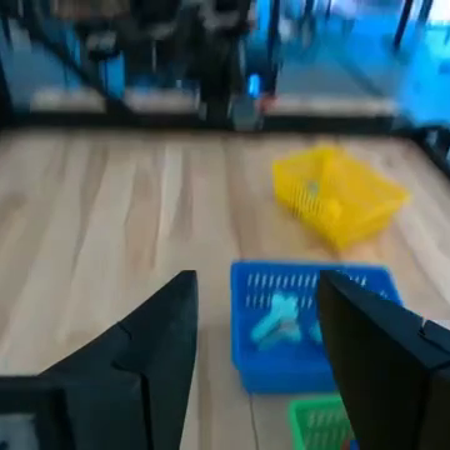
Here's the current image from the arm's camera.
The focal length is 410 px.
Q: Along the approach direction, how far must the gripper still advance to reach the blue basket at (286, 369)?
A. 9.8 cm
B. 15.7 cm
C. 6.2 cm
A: B. 15.7 cm
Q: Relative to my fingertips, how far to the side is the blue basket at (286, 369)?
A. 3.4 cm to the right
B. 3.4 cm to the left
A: A. 3.4 cm to the right
